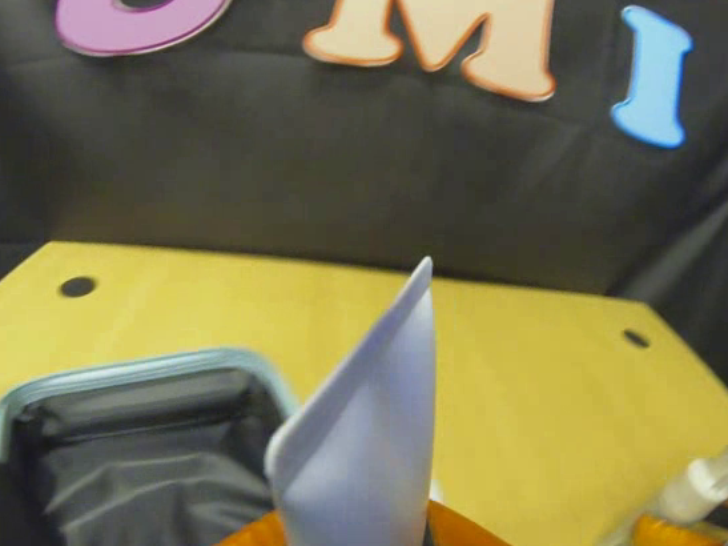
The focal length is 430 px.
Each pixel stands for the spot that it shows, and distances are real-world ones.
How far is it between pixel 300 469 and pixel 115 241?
0.629 meters

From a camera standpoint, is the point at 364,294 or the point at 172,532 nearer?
the point at 172,532

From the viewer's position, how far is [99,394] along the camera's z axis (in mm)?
246

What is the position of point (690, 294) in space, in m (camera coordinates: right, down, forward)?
(0.624, 0.022, 0.643)

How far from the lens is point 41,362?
1.087ft

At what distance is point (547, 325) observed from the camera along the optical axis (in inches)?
22.61

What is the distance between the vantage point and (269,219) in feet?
1.888

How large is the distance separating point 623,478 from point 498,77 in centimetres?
55.7

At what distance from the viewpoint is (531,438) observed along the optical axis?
0.358 m

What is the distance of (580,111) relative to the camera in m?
0.523

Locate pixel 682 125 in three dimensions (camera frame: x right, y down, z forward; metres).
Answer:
(0.533, -0.311, 0.537)

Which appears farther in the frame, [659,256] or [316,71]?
[659,256]

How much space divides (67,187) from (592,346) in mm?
814

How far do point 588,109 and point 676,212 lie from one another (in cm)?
28.2

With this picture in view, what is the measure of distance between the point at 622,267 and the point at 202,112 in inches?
28.13

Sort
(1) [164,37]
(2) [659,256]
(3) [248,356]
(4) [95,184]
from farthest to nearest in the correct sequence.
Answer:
(2) [659,256], (4) [95,184], (1) [164,37], (3) [248,356]

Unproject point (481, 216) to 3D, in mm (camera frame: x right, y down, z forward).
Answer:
(168, -96, 597)

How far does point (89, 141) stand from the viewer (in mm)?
478

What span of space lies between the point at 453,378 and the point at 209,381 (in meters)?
0.257

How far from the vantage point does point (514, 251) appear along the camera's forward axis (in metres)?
0.632

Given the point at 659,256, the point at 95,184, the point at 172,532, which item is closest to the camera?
the point at 172,532

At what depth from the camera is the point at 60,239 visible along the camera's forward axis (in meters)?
0.554

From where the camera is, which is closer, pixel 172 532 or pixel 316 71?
pixel 172 532
